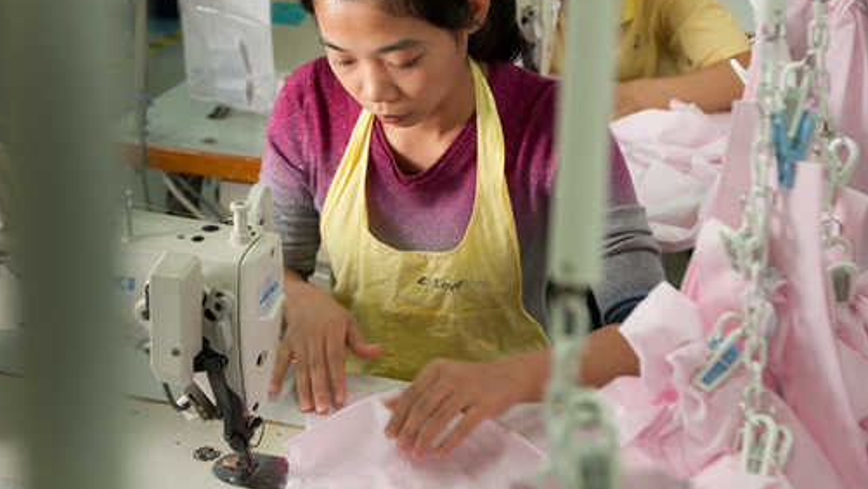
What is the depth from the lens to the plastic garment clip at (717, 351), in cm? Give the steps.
Opposite edges: (731, 318), (703, 391)
True span parallel to the image plane ~ 7.3 cm
Apparent span = sqrt((731 - 703)**2 + (391 - 318)**2) = 78 px
Focal length ~ 1300 px
Distance = focal length * true span / apparent span = 1300 * 7.3 / 78 = 121.7 cm
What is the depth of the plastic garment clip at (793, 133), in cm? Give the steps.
Opposite edges: (789, 63), (793, 184)
True span parallel to the image plane ~ 11.6 cm
Apparent span = sqrt((793 - 789)**2 + (184 - 63)**2) = 121 px
Distance = focal length * true span / apparent span = 1300 * 11.6 / 121 = 124.6 cm
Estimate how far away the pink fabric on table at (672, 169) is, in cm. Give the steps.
Opposite edges: (675, 105), (675, 252)
True span parallel to the image plane ~ 31.1 cm
Apparent span = 252 - 105 = 147 px
Distance = focal length * true span / apparent span = 1300 * 31.1 / 147 = 275.0 cm
